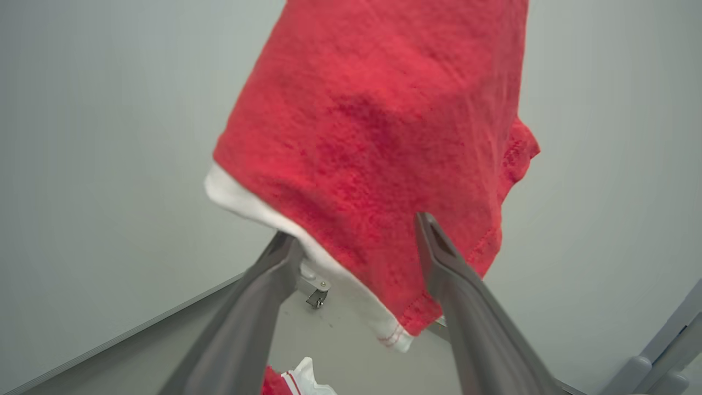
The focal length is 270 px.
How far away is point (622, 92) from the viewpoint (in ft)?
1.560

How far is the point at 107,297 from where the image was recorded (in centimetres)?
48.7

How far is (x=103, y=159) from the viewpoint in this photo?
413mm

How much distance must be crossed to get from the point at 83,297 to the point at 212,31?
52.9cm

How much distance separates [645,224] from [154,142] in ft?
3.071

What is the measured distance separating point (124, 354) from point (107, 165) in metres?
0.453

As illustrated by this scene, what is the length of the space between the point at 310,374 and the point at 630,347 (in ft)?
2.238

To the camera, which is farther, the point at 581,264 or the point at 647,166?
the point at 581,264

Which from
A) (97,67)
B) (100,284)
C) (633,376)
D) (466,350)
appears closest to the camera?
(466,350)

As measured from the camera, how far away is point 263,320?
0.071 m

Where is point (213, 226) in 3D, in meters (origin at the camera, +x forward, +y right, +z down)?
(0.637, -0.326, 0.071)

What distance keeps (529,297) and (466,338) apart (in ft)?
2.382

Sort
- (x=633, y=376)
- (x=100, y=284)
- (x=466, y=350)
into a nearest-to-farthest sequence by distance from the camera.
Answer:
(x=466, y=350) → (x=100, y=284) → (x=633, y=376)

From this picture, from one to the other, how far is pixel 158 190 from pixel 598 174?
0.864 m

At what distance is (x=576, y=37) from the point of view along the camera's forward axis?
488 millimetres

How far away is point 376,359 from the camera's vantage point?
695 mm

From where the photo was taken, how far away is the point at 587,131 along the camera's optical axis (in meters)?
0.516

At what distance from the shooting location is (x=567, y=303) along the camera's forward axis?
59.3 cm

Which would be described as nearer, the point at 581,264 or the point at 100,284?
the point at 100,284

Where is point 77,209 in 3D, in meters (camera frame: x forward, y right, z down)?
(0.405, -0.430, 0.020)

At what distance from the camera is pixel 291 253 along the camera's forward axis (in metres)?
0.090

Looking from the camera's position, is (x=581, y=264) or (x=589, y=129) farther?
(x=581, y=264)

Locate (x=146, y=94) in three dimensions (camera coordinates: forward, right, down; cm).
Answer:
(43.2, -33.6, -17.0)
